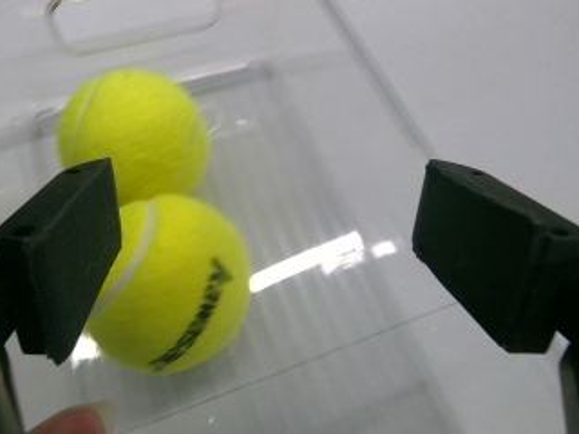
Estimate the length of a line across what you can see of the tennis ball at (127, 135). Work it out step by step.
Actual span: about 6.1 cm
Edges: (60, 147), (205, 122)
Span in pixels = sqrt((205 - 60)^2 + (147 - 122)^2) = 147 px
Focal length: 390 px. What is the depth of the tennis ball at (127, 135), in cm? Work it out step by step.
Distance = focal length * actual span / span in pixels = 390 * 6.1 / 147 = 16.2 cm
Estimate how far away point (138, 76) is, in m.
0.159
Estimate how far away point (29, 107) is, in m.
0.233
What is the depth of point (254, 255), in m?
0.198
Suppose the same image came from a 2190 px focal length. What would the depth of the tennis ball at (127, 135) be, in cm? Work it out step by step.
Distance = focal length * actual span / span in pixels = 2190 * 6.1 / 147 = 90.9 cm
